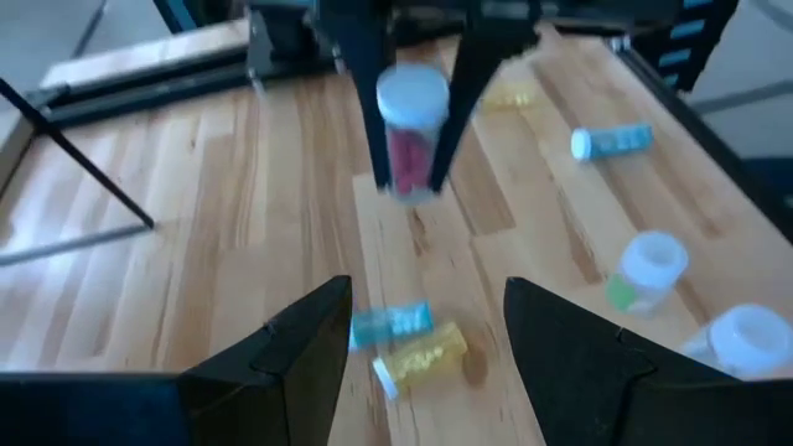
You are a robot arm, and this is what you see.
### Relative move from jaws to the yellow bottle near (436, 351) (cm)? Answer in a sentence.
For the tool tip to get to the yellow bottle near (436, 351), move it 1.5 centimetres right, 12.2 centimetres down and 13.7 centimetres forward.

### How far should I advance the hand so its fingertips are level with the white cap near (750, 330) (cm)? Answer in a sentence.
The white cap near (750, 330) lies ahead of the gripper tips, along the gripper axis, by 7.9 centimetres.

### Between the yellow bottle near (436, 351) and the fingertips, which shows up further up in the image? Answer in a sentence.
In the image, the fingertips appear further up.

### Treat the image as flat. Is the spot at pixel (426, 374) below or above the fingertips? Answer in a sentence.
The spot at pixel (426, 374) appears below the fingertips in the image.

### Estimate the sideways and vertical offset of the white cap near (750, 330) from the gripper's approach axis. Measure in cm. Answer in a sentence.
In the tool frame, pointing the fingers straight at the white cap near (750, 330) calls for a shift of 17.1 centimetres right and 6.5 centimetres down.

